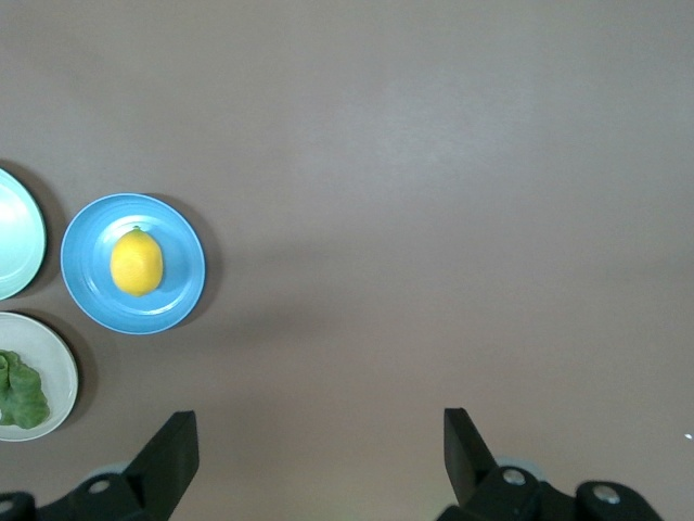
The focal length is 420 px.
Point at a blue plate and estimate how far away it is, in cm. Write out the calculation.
Pixel: (92, 233)
Edge pixels: (61, 263), (204, 263)
Size in the image = 204 - 61 = 143 px
Physical size: about 19.5 cm
Depth = focal length * physical size / size in the image = 420 * 19.5 / 143 = 57.3 cm
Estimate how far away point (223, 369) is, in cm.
62.5
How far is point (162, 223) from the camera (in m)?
0.58
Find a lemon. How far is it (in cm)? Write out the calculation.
Pixel: (136, 255)
Edge pixels: (116, 244), (158, 285)
Size in the image = sqrt((158 - 116)^2 + (285 - 244)^2) = 59 px
Physical size: about 7.3 cm
Depth = focal length * physical size / size in the image = 420 * 7.3 / 59 = 52.0 cm
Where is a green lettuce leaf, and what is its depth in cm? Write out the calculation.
Pixel: (25, 409)
Edge pixels: (24, 364), (24, 428)
Size in the image = 428 - 364 = 64 px
Physical size: about 9.9 cm
Depth = focal length * physical size / size in the image = 420 * 9.9 / 64 = 65.0 cm
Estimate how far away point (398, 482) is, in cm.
65.6
